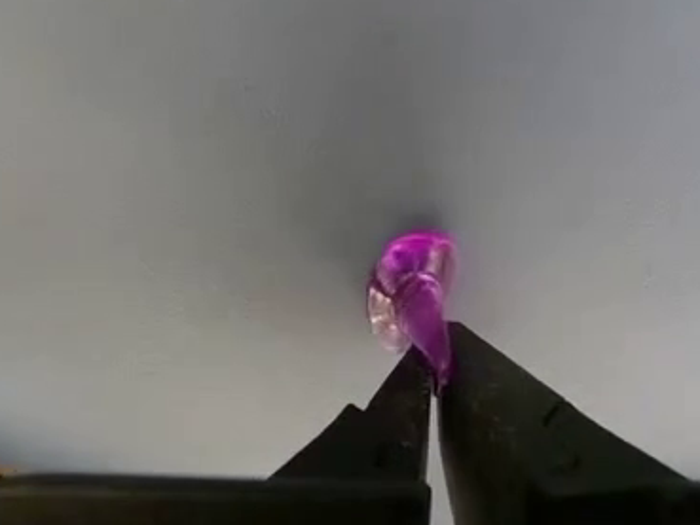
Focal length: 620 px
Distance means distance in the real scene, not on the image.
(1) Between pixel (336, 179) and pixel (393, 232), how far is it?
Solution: ~0.014m.
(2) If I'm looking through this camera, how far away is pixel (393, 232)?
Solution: ~0.102m.
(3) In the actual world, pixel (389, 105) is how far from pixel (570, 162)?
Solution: ~0.030m.
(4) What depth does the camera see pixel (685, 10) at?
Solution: ~0.082m.
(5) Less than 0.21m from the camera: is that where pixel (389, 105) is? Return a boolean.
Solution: True
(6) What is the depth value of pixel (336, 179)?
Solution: ~0.096m.
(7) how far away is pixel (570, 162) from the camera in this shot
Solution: ~0.095m.
